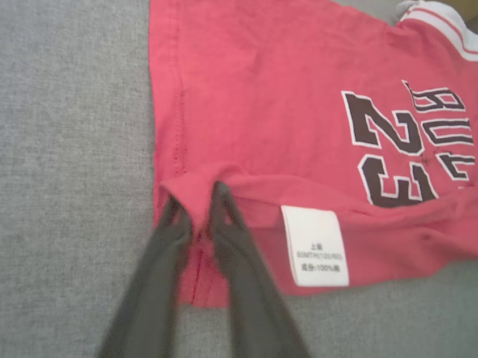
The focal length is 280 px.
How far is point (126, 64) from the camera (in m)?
0.148
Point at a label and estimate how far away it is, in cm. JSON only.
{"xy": [317, 255], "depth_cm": 10.8}
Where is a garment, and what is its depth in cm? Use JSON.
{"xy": [325, 109], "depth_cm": 19.0}
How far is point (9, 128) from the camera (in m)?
0.117
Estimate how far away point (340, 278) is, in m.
0.106
